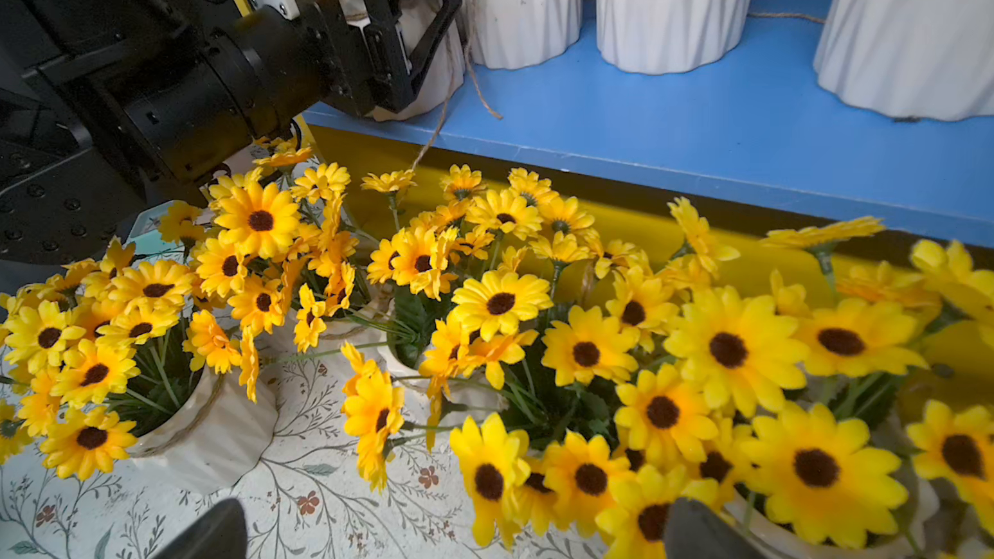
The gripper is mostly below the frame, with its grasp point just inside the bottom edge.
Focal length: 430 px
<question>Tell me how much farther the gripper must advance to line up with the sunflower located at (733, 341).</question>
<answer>Roughly 0.057 m.</answer>
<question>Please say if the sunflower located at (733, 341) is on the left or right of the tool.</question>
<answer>Right.</answer>
